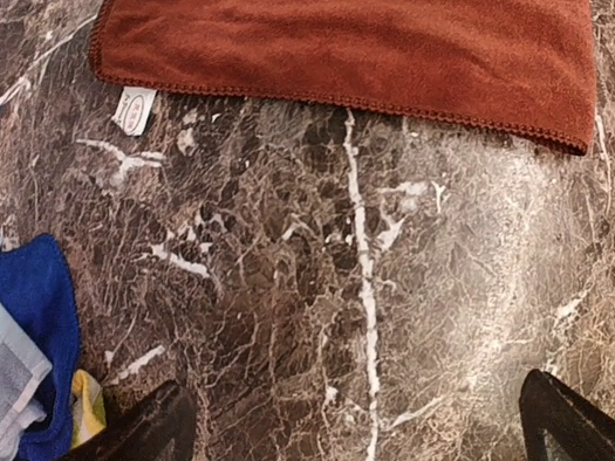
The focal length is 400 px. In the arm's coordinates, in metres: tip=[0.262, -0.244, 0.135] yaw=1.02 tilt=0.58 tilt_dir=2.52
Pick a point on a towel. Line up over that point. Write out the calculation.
Towel: pixel (308, 6)
Where the gripper would land: (348, 325)
Gap right in the image ≈ -0.020 m
Gap up in the image ≈ 0.184 m
Image right, in the arm's axes = (cos(yaw), sin(yaw)) = (cos(1.02), sin(1.02)) = (0.523, 0.852)
Image up, in the arm's axes = (-sin(yaw), cos(yaw)) = (-0.852, 0.523)
Move = gap right × image right + gap up × image up = -0.020 × (0.523, 0.852) + 0.184 × (-0.852, 0.523) = (-0.167, 0.079) m
Goal = tip + move = (0.262, -0.244) + (-0.167, 0.079) = (0.095, -0.165) m
Distance to move = √((-0.167)² + 0.079²) = 0.185 m
Lined up before the move (within 0.02 m)? 0.185 ≥ 0.02, so no
